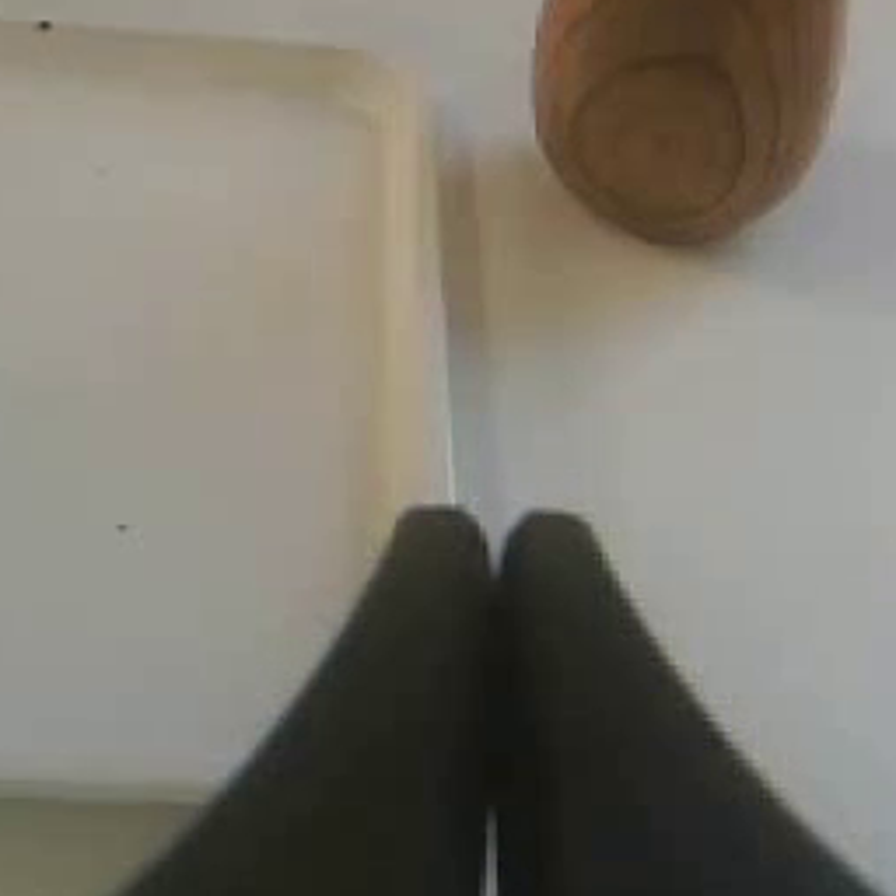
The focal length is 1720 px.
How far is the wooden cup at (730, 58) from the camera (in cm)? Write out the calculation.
Actual size ≈ 7.3 cm
Edge pixels: (544, 21), (839, 80)
Apparent size = √((839 - 544)² + (80 - 21)²) = 301 px
Depth = focal length × actual size / apparent size = 1720 × 7.3 / 301 = 41.7 cm
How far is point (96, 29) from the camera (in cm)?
46.8
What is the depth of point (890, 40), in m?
0.54
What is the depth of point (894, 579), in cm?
34.6
